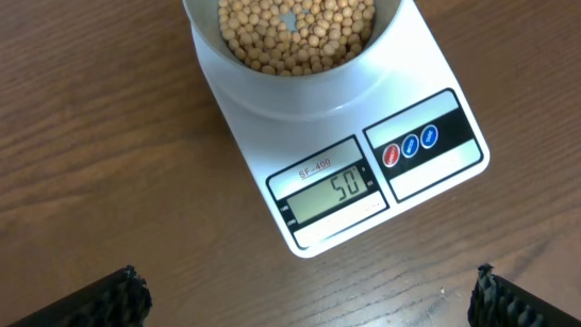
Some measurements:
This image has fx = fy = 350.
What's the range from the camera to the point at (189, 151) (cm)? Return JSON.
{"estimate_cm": 26.0}
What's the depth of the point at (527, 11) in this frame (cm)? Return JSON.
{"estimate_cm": 24.8}
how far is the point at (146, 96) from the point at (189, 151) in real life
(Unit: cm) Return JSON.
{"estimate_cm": 5.5}
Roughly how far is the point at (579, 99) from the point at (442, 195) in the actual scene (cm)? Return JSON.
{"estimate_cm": 12.4}
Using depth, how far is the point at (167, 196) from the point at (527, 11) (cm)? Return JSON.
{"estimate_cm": 30.1}
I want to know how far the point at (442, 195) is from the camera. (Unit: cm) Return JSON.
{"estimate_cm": 24.0}
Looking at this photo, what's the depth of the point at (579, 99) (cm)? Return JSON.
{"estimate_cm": 23.8}
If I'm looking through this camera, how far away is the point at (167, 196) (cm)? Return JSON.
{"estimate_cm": 25.8}
